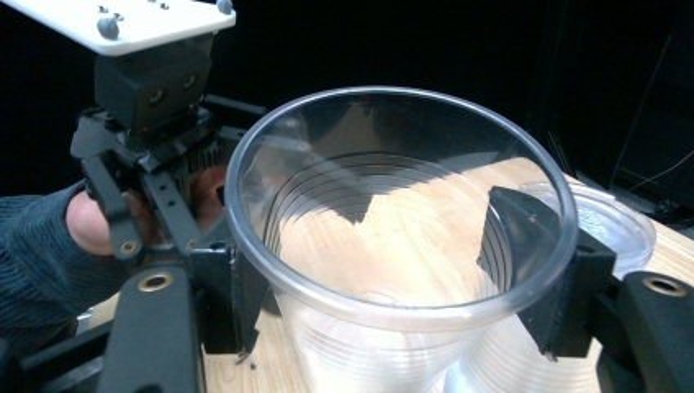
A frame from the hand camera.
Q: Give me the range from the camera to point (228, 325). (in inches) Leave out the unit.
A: 3.0
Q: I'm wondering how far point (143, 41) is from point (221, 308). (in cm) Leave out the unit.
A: 11.4
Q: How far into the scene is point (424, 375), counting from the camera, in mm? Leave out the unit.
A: 84
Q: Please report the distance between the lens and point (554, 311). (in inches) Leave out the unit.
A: 3.0
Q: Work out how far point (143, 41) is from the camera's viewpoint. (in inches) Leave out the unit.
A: 5.3
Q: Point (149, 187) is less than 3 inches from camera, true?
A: No.
